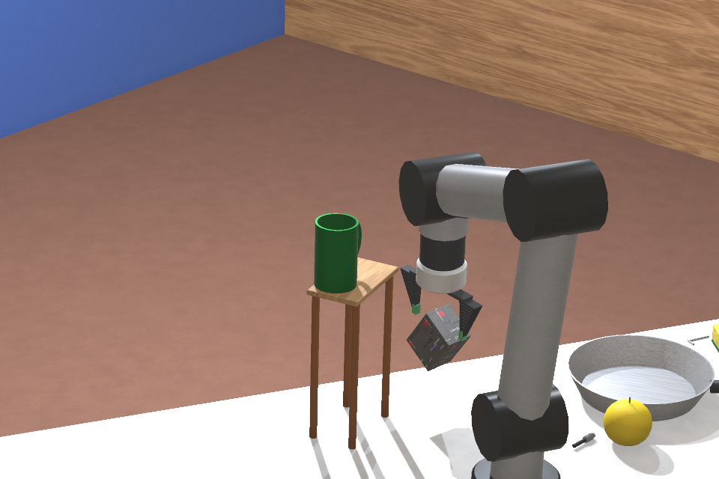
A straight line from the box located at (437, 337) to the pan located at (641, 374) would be 0.41 m long.
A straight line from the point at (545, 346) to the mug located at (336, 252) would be 0.36 m long.
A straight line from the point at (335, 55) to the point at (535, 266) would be 4.50 m long.
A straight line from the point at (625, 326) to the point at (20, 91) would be 2.17 m long.
